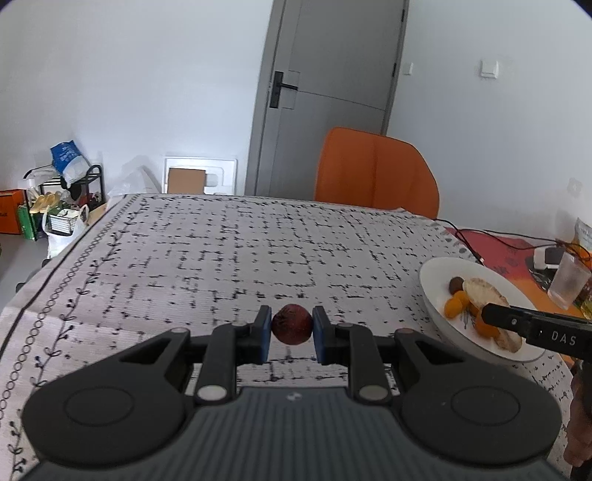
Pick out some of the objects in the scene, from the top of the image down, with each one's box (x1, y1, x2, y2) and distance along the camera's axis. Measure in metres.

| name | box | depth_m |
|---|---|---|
| gray door | [255, 0, 404, 199] | 1.408 |
| orange chair | [314, 127, 439, 218] | 0.803 |
| blue bag | [51, 140, 90, 188] | 1.206 |
| black metal rack | [23, 164, 106, 241] | 1.389 |
| white plastic bag | [107, 167, 159, 198] | 1.390 |
| brown cardboard box | [168, 168, 206, 194] | 1.571 |
| white bowl | [420, 258, 545, 364] | 0.335 |
| orange fruit | [453, 290, 470, 310] | 0.298 |
| orange fruit | [444, 296, 464, 320] | 0.287 |
| orange fruit | [474, 310, 500, 338] | 0.259 |
| bread piece | [495, 329, 523, 353] | 0.229 |

